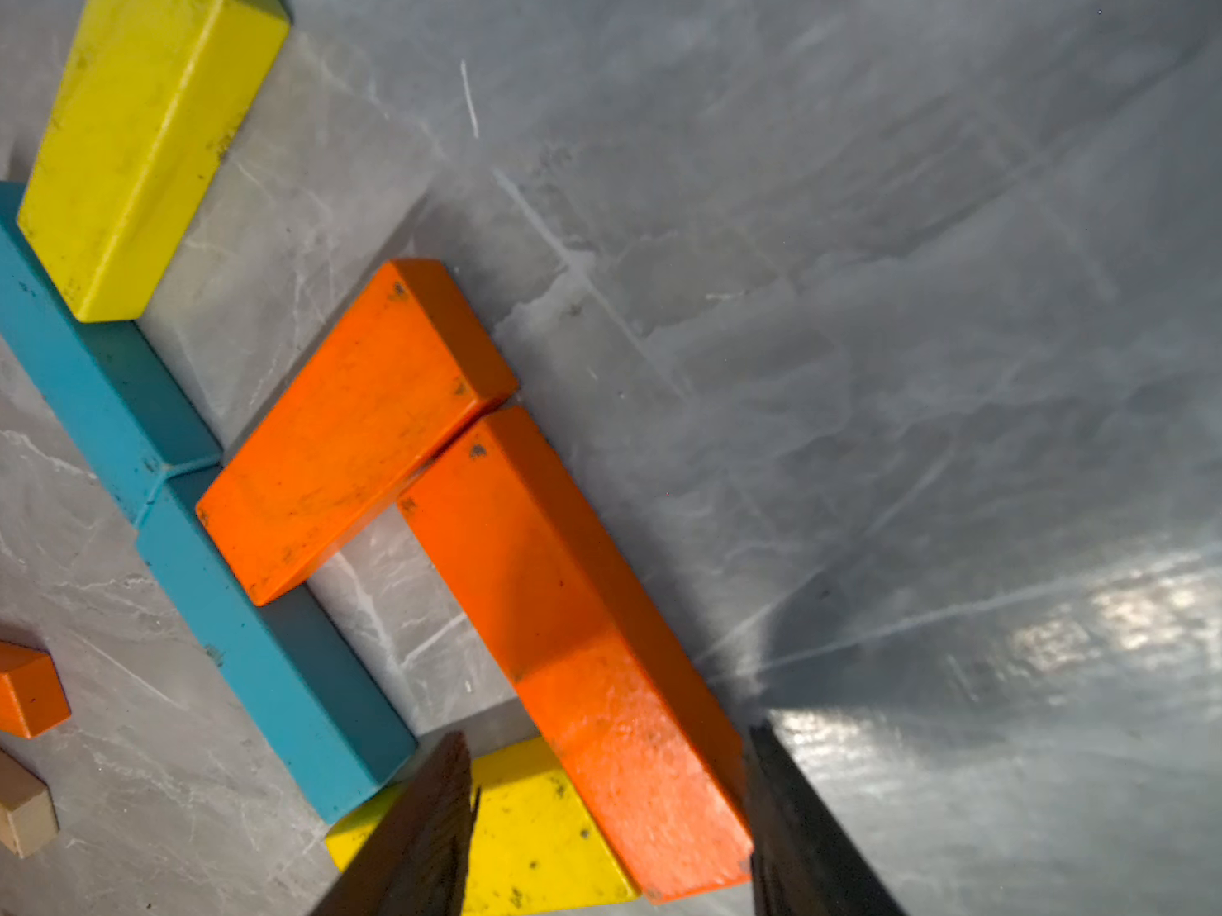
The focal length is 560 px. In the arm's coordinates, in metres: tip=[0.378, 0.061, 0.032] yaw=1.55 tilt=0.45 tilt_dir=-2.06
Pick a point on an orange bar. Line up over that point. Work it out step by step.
Orange bar: pixel (572, 650)
Where the gripper would land: (629, 733)
Error right in the image ≈ -0.011 m
Error up in the image ≈ 0.013 m
Image right, in the arm's axes = (cos(yaw), sin(yaw)) = (cos(1.55), sin(1.55)) = (0.021, 1.000)
Image up, in the arm's axes = (-sin(yaw), cos(yaw)) = (-1.000, 0.021)
Move = error right * image right + error up * image up = -0.011 * (0.021, 1.000) + 0.013 * (-1.000, 0.021) = (-0.013, -0.011) m
Target = tip + move = (0.378, 0.061) + (-0.013, -0.011) = (0.365, 0.050) m
Length of the move = sqrt((-0.013)^2 + (-0.011)^2) = 0.017 m
Lined up to begin with (within 0.02 m)? 0.017 < 0.02, so yes
